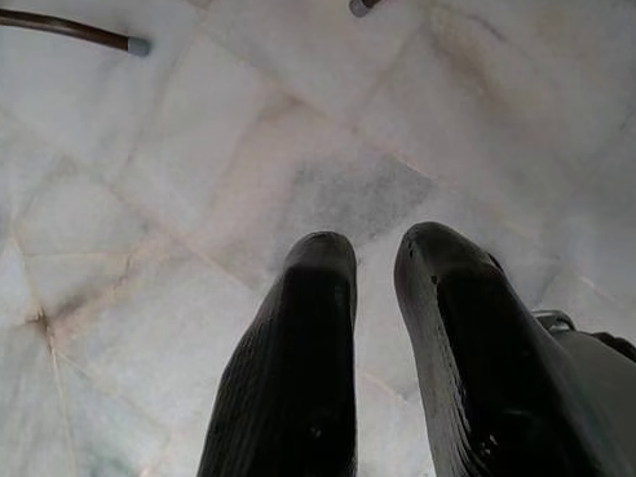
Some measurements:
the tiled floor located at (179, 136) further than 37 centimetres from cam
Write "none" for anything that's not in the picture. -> yes
